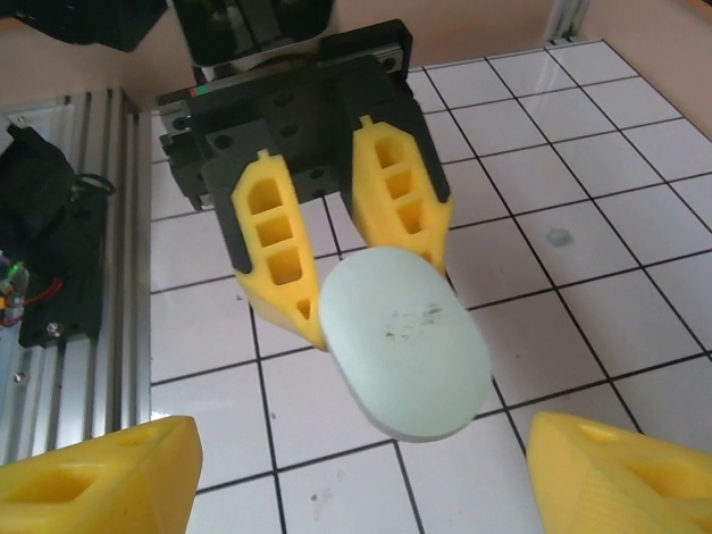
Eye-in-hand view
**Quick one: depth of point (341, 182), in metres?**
0.20

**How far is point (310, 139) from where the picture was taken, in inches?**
7

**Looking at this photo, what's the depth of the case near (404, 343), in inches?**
5

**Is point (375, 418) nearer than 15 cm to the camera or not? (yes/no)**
Yes.

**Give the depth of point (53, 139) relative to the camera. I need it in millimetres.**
592

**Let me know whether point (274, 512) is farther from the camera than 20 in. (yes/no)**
No.

